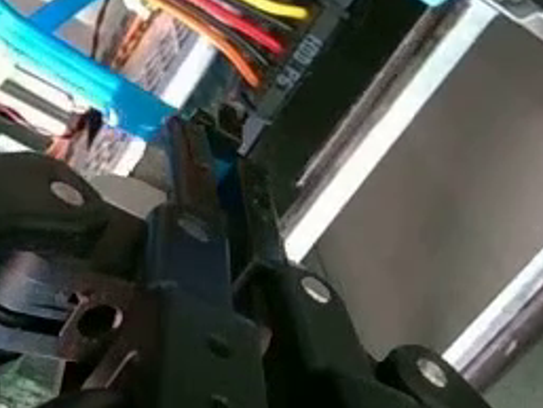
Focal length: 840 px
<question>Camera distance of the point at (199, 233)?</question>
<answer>122 mm</answer>
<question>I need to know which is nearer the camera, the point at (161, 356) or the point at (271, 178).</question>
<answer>the point at (161, 356)</answer>
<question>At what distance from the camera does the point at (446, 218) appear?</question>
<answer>248 mm</answer>
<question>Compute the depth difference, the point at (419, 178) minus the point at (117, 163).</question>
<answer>84 mm</answer>
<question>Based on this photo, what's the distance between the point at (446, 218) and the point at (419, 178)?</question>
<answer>27 mm</answer>
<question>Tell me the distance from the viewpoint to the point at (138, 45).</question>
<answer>231 mm</answer>
